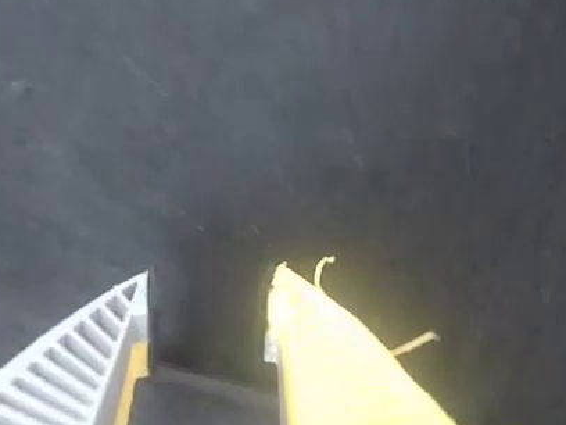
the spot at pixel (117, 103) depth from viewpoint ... 135 millimetres.
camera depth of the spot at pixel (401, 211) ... 147 millimetres.
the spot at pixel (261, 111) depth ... 140 millimetres.
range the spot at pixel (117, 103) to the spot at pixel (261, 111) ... 32 millimetres.
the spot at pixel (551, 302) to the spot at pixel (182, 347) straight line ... 86 millimetres.
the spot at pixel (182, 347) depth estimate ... 143 millimetres.
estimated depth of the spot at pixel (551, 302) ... 154 millimetres.
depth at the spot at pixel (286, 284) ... 120 millimetres.
